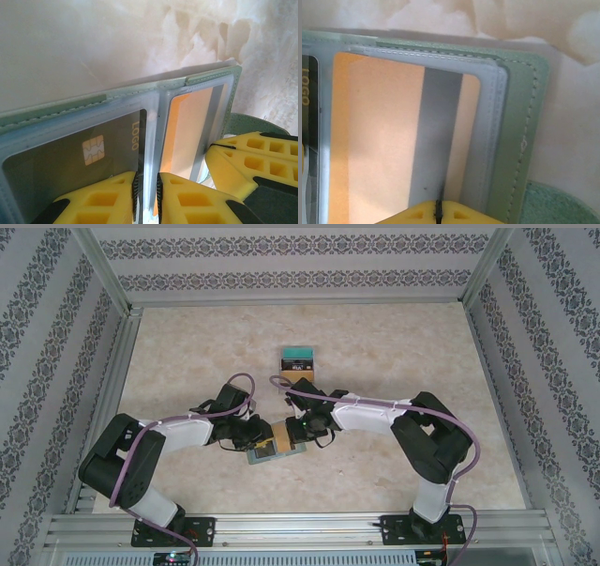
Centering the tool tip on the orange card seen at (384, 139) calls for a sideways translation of 2cm to the left.
